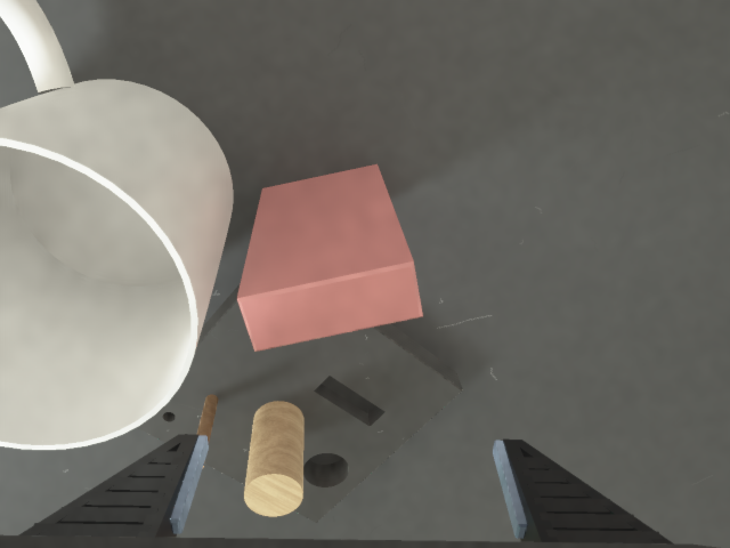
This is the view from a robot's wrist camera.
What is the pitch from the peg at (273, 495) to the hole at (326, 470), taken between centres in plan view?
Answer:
0.034 m.
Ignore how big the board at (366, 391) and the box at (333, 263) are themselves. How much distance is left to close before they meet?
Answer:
0.006 m.
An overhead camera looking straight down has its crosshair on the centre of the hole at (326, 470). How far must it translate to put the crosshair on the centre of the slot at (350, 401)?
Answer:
0.038 m.
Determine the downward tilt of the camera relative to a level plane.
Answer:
63 deg.
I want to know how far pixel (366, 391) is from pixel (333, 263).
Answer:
0.105 m.
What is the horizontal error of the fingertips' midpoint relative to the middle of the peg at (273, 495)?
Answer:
0.060 m.
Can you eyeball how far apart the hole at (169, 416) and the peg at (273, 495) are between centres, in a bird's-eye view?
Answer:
0.043 m.
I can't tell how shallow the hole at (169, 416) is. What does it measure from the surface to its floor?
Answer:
0.004 m.
